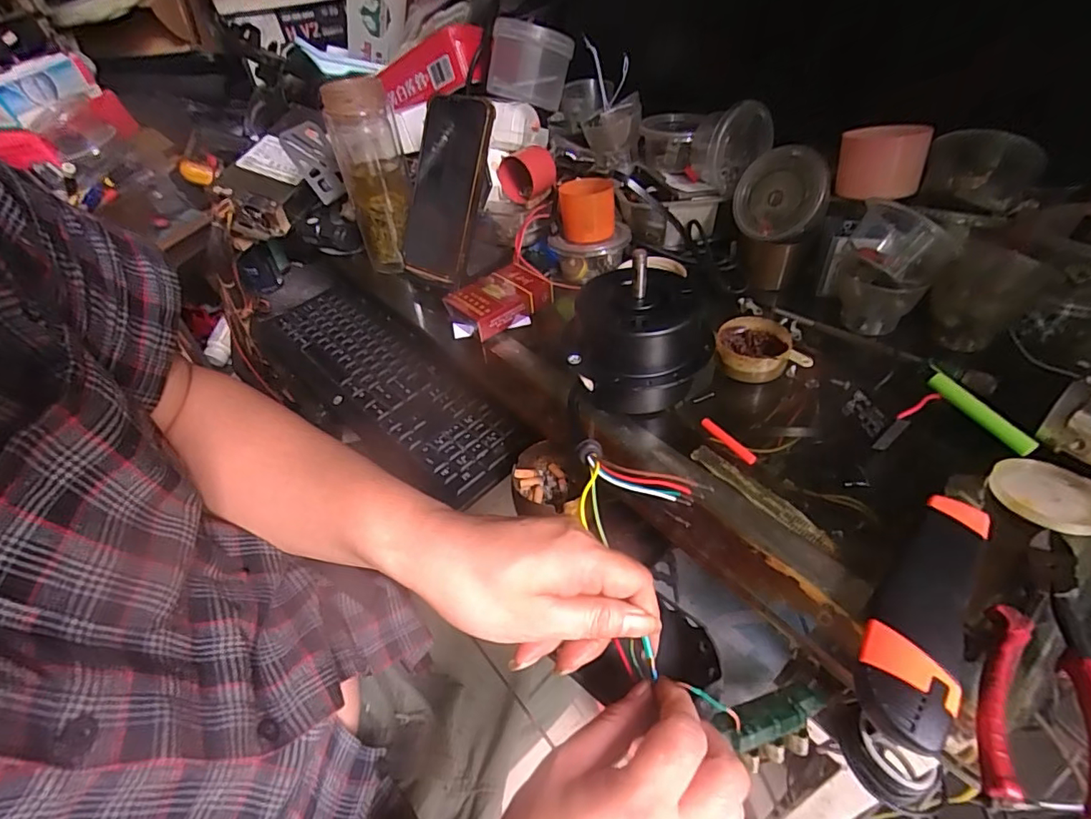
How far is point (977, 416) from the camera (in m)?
0.338
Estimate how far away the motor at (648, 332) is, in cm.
38.4
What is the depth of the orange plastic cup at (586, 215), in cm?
50.6
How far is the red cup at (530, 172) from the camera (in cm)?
52.9
